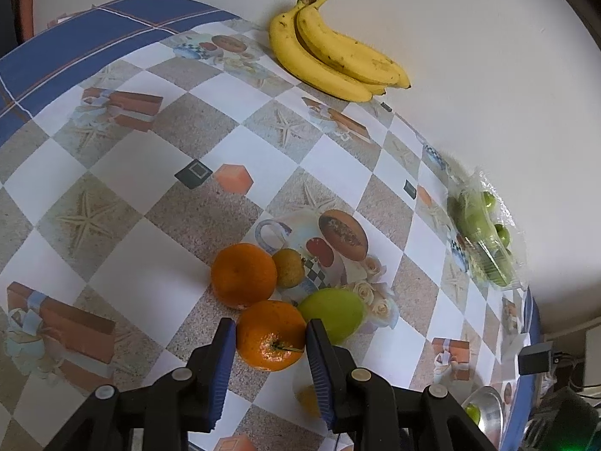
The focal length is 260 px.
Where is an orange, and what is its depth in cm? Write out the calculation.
Position in the image: (242, 270)
Endpoints: (212, 287), (273, 262)
Size in pixels = sqrt((273 - 212)^2 + (287 - 262)^2) = 66 px
True size ≈ 3.9 cm
Distance from the camera = focal length * true size / size in pixels = 260 * 3.9 / 66 = 15.4 cm
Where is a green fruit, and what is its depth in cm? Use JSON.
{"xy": [339, 309], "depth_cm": 15.8}
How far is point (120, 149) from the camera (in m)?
0.174
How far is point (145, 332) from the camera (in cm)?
14.6
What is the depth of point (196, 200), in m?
0.184
